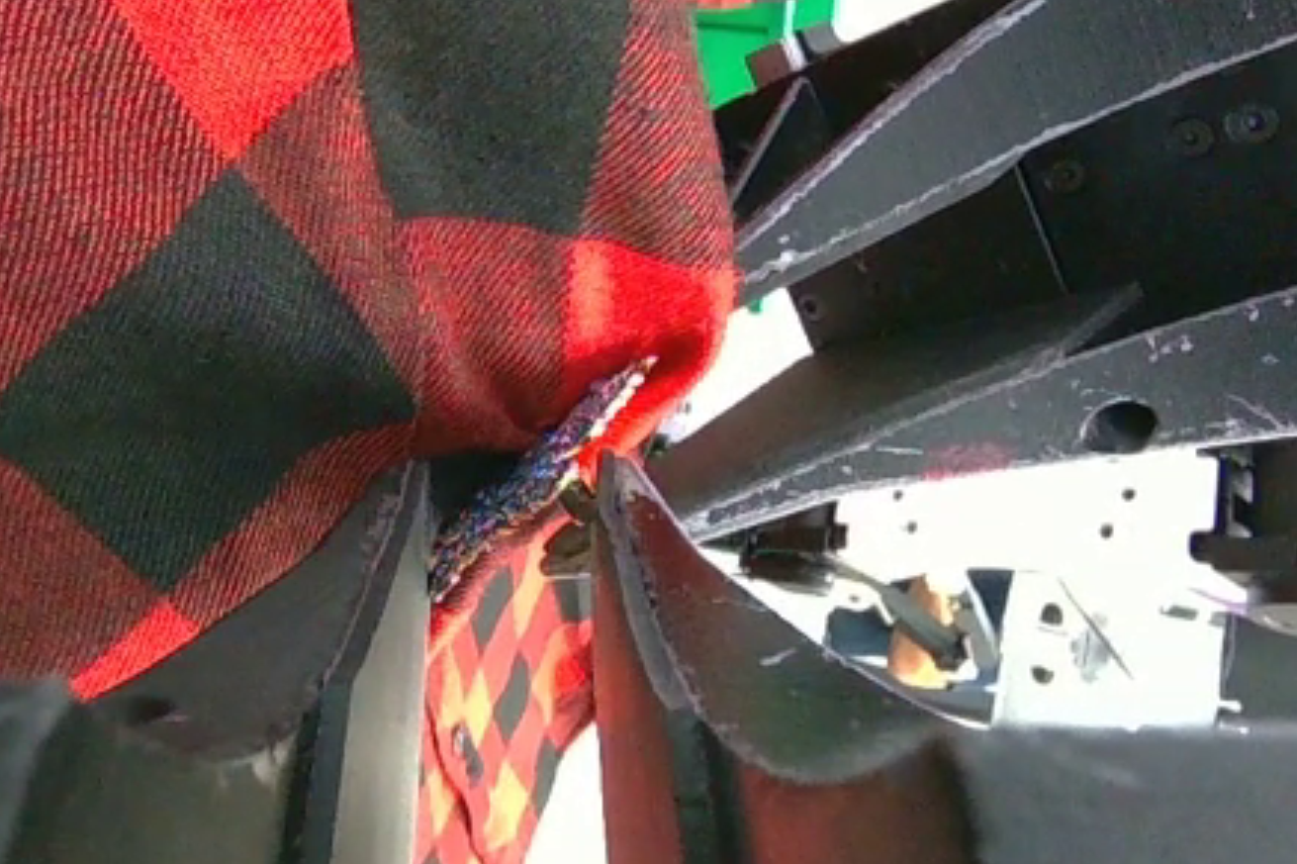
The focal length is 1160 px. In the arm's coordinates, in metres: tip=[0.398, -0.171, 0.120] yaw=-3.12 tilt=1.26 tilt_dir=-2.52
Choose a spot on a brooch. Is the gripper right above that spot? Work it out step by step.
Brooch: at (532, 479)
Spot straight below the gripper: (506, 486)
Error right in the picture ≈ 0.003 m
Error up in the picture ≈ 0.000 m
Picture right, in the arm's axes = (cos(yaw), sin(yaw)) = (cos(-3.12), sin(-3.12)) = (-1.000, -0.022)
Picture up, in the arm's axes = (-sin(yaw), cos(yaw)) = (0.022, -1.000)
Move = error right × picture right + error up × picture up = 0.003 × (-1.000, -0.022) + 0.000 × (0.022, -1.000) = (-0.003, 0.000) m
Target = tip + move = (0.398, -0.171) + (-0.003, 0.000) = (0.395, -0.171) m
Length of the move = √((-0.003)² + 0.000²) = 0.003 m
Lined up (within 0.02 m)? 0.003 < 0.02, so yes
